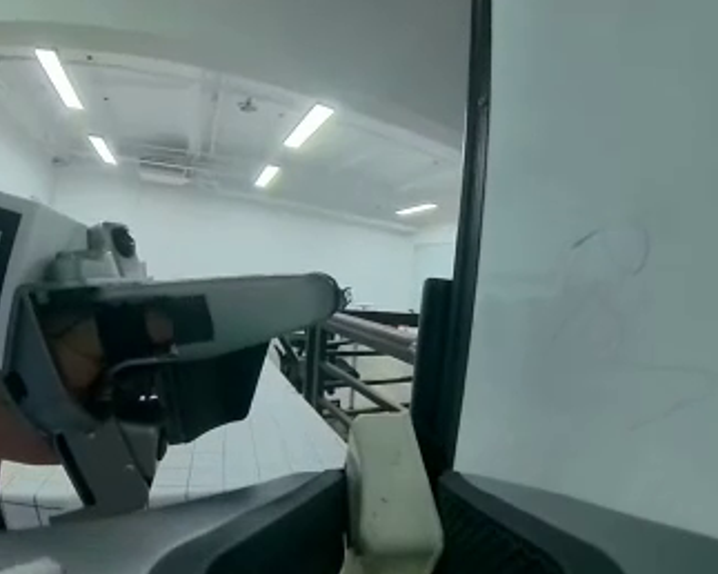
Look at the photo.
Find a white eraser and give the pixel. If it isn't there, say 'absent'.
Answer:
(x=390, y=550)
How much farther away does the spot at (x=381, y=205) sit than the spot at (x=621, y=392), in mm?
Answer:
5848
